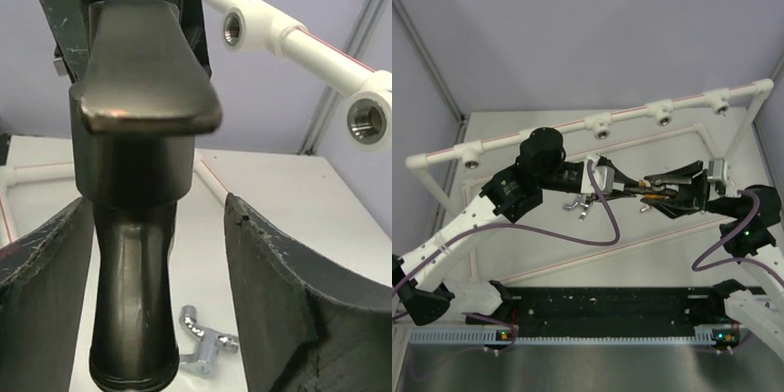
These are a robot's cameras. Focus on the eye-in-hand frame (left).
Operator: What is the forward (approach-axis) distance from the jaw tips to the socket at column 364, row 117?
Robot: 10.0cm.
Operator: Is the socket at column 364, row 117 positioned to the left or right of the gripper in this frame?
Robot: Right.
